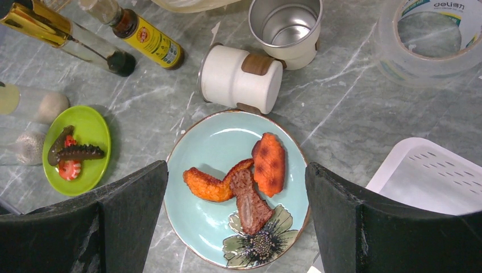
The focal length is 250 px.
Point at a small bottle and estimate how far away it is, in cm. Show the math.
Pixel: (133, 29)
Edge pixels: (124, 40), (141, 17)
Size in pixels = sqrt((141 - 124)^2 + (40 - 17)^2) = 29 px
True size ≈ 3.4 cm
Distance = focal length * true size / size in pixels = 250 * 3.4 / 29 = 29.3 cm
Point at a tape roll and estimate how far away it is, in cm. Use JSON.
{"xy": [415, 70], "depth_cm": 24.9}
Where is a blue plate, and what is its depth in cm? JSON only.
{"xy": [216, 143], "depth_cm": 33.9}
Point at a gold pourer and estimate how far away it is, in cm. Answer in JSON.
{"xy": [30, 18], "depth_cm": 27.1}
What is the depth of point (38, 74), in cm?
48.9
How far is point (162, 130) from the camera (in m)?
0.382
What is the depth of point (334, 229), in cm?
9.9
